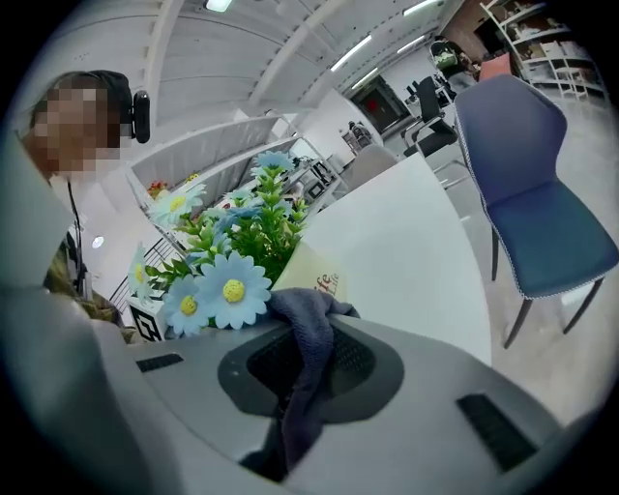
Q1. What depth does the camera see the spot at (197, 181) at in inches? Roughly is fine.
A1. Along the camera's viewing axis, the spot at (197, 181) is 31 inches out.

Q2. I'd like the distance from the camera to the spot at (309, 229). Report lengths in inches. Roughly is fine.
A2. The range from the camera to the spot at (309, 229) is 20 inches.

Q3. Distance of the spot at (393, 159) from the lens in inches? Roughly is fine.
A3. The spot at (393, 159) appears at a camera distance of 29 inches.

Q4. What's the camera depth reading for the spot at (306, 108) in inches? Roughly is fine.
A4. The distance from the camera to the spot at (306, 108) is 141 inches.

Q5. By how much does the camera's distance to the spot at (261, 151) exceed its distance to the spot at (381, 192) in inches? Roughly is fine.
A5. Subtracting the depth of the spot at (381, 192) from that of the spot at (261, 151) gives 37 inches.

